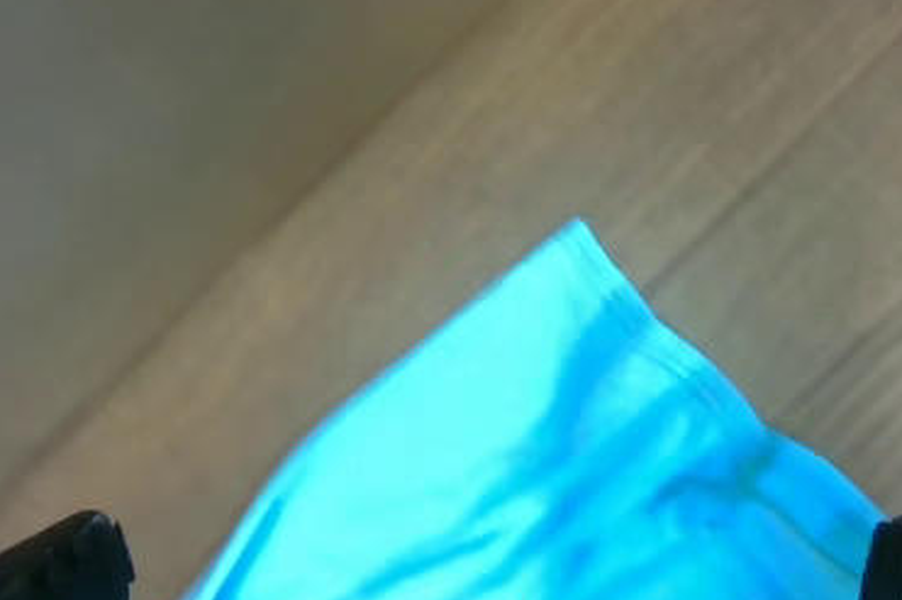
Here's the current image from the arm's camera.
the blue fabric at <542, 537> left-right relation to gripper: Right
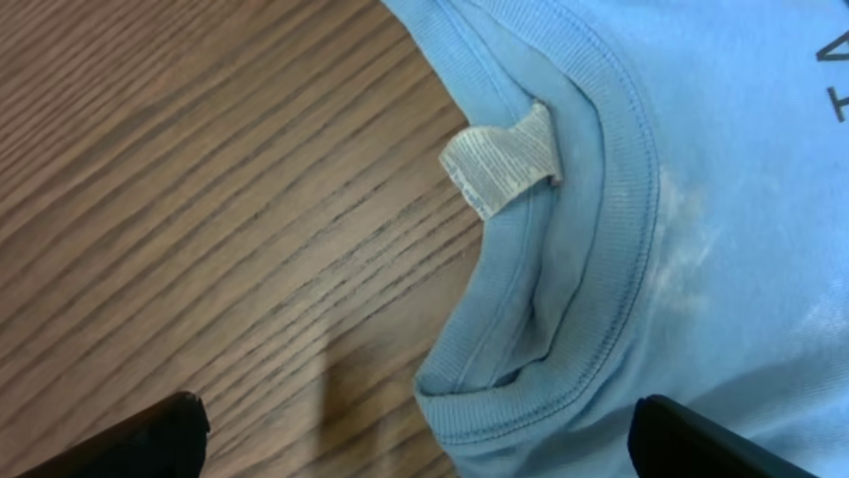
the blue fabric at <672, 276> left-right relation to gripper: Right
